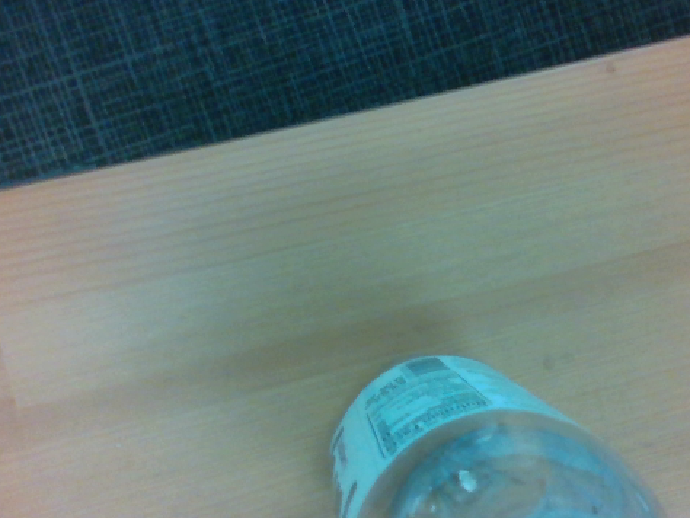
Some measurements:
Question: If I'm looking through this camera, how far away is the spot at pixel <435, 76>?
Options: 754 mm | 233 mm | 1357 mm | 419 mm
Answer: 754 mm

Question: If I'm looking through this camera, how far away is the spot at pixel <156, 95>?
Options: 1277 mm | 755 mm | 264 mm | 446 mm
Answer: 755 mm

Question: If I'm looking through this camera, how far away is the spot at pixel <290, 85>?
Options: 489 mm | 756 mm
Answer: 756 mm

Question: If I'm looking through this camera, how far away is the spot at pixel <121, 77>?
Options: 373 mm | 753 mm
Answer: 753 mm

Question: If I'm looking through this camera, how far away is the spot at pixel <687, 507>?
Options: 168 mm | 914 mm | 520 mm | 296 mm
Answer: 296 mm

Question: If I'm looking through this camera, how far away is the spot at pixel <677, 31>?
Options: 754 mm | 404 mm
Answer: 754 mm

